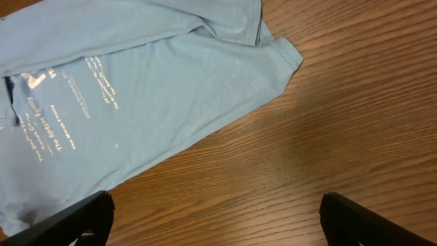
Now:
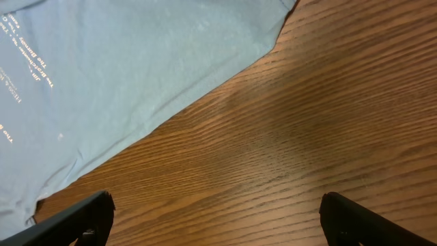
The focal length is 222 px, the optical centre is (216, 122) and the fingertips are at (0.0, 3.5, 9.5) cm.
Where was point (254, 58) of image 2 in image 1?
[270, 98]
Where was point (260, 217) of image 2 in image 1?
[269, 216]
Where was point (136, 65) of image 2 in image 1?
[185, 97]
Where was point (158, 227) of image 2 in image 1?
[186, 224]
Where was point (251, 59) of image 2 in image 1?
[268, 99]
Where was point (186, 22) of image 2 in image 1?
[224, 71]
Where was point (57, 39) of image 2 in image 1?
[128, 75]
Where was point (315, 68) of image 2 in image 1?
[311, 107]
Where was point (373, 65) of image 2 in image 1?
[349, 107]
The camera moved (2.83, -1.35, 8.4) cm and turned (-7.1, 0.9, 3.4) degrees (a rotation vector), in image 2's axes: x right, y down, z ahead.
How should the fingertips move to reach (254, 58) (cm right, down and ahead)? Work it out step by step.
Match in image 1: (270, 98)
Lens distortion: small
Corrected for the turn = (270, 98) rotated by (7.1, -0.9, -3.4) degrees = (265, 67)
Disparity in x = 265 - 254 = 11 px
Pixels from centre = 265 - 216 = 49 px
Depth = (focal length · move right - pixels from centre · move ahead) / disparity = (222 · 2.83 - 49 · 8.4) / 11 = (628.26 - 411.6) / 11 = 216.66 / 11 = 19.7 cm
Right of the camera = (x - centre x) · depth / focal length = (254 - 216) · 19.7 / 222 = 3.4 cm
Down from the camera = (y - centre y) · depth / focal length = (58 - 122) · 19.7 / 222 = -5.7 cm
Offset = (right, down, depth) - fingertips = (3.4, -5.7, 19.7) - (0.0, 3.5, 9.5) = (3.4, -9.2, 10.2) cm
Between the fingers? no
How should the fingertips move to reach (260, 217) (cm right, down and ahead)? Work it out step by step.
Match in image 1: (269, 216)
Lens distortion: small
Corrected for the turn = (269, 216) rotated by (7.1, -0.9, -3.4) degrees = (268, 182)
Disparity in y = 182 - 217 = -35 px
Pixels from centre = 182 - 122 = 60 px
Depth = (focal length · move down - pixels from centre · move ahead) / disparity = (222 · (-1.35) - 60 · 8.4) / (-35) = (-299.7 - 504) / (-35) = -803.7 / (-35) = 23.0 cm
Right of the camera = (x - centre x) · depth / focal length = (260 - 216) · 23.0 / 222 = 4.6 cm
Down from the camera = (y - centre y) · depth / focal length = (217 - 122) · 23.0 / 222 = 9.8 cm
Offset = (right, down, depth) - fingertips = (4.6, 9.8, 23.0) - (0.0, 3.5, 9.5) = (4.6, 6.3, 13.5) cm
Between the fingers? no
